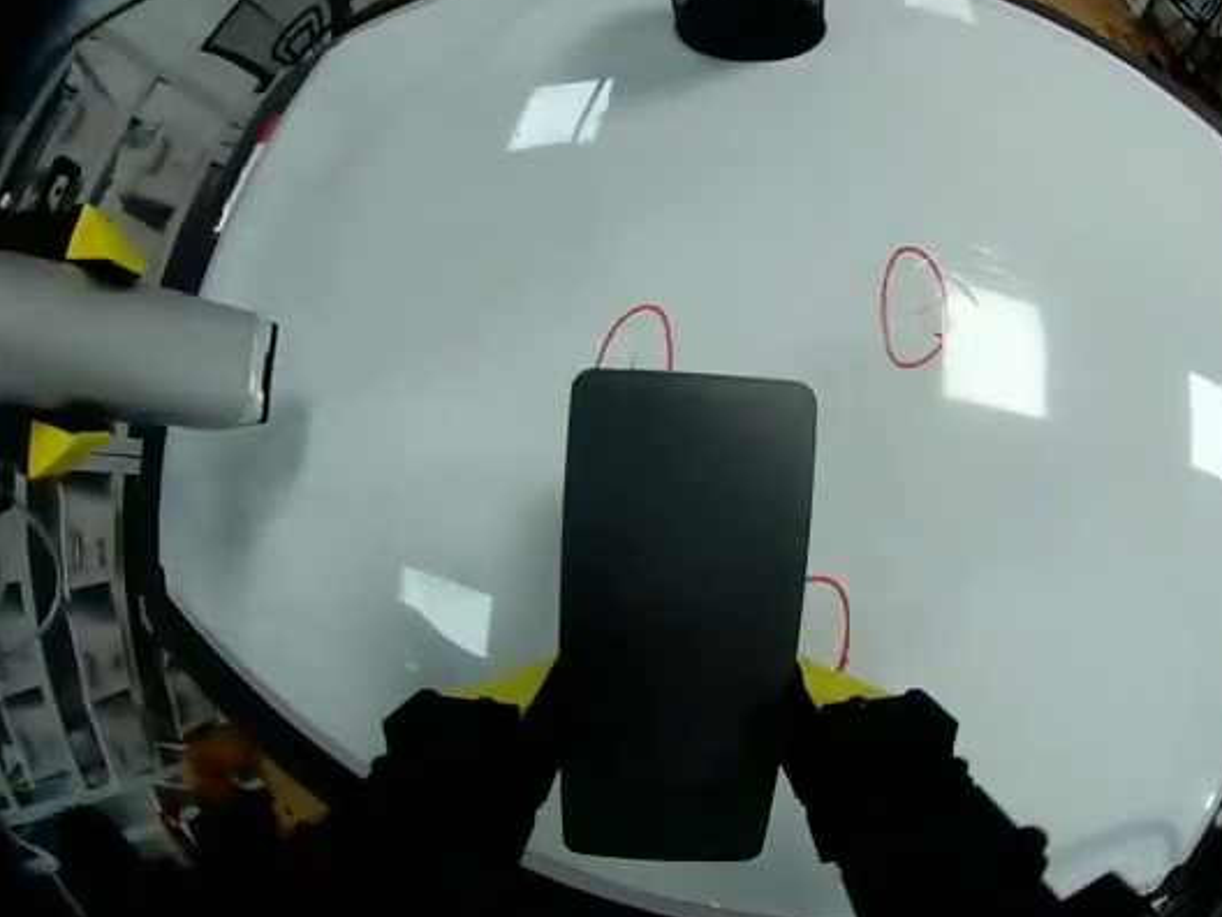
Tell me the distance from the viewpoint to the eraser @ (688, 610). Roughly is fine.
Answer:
Around 9cm.
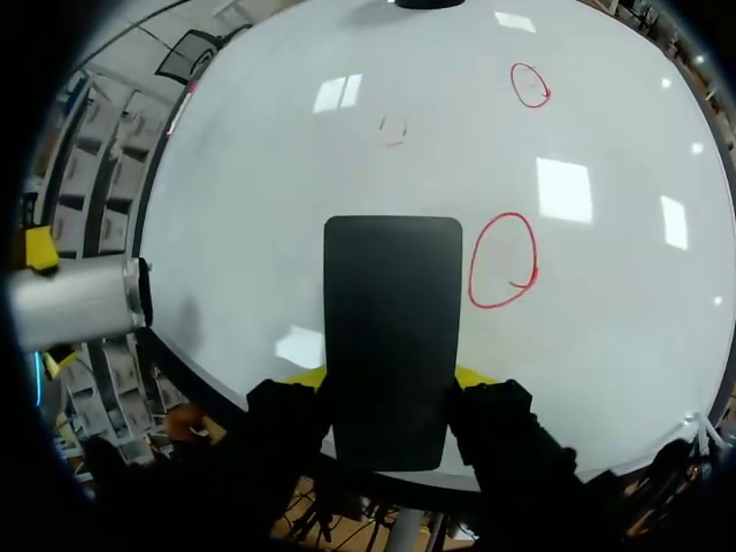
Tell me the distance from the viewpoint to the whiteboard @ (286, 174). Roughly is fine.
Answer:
Around 16cm.
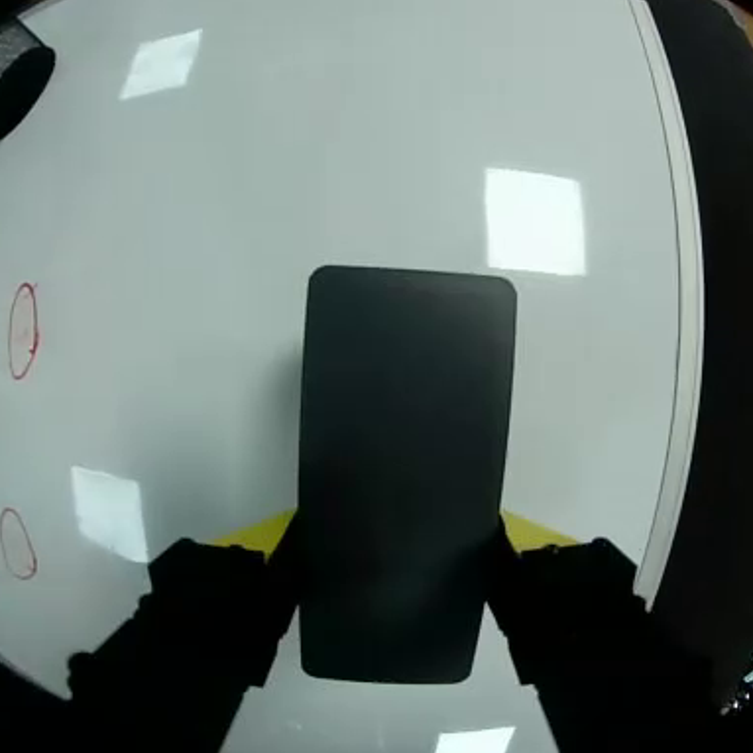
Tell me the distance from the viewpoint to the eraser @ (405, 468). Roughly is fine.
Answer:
Around 9cm.
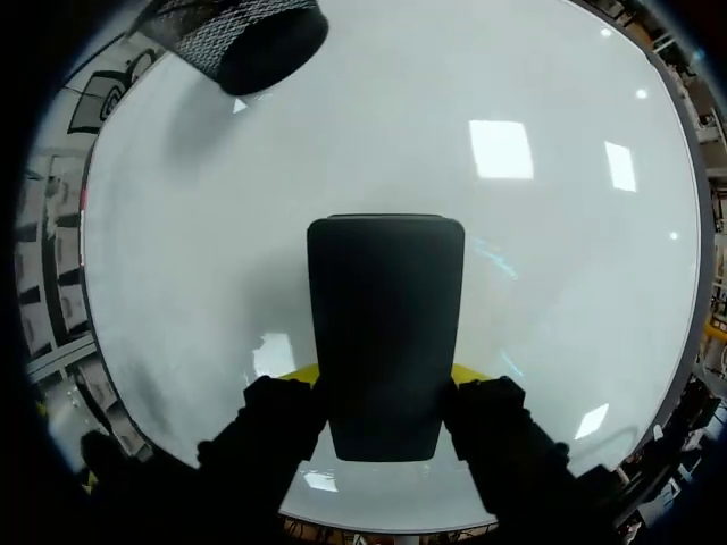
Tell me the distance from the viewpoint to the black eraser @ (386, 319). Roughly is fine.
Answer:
Around 8cm.
